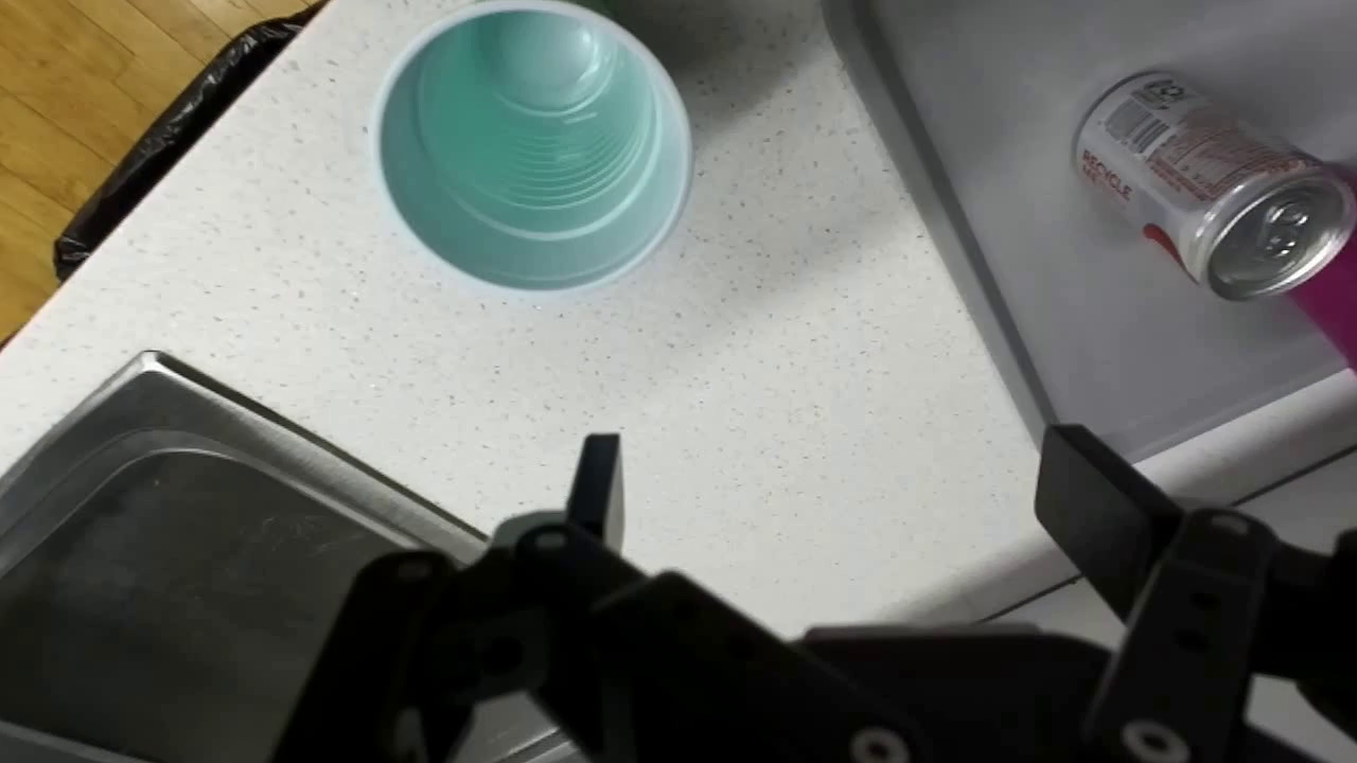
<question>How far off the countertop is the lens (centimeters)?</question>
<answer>~33.5 cm</answer>
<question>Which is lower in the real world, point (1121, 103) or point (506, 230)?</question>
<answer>Point (1121, 103)</answer>
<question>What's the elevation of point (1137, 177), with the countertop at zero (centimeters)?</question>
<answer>~5.7 cm</answer>
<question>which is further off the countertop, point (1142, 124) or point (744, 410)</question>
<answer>Point (1142, 124)</answer>
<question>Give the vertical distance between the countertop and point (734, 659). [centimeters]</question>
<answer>~29.2 cm</answer>
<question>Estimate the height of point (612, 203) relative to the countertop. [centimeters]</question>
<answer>~8.4 cm</answer>
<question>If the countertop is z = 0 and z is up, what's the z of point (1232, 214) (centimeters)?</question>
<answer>~10.4 cm</answer>
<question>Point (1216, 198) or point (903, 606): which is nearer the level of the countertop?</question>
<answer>Point (903, 606)</answer>
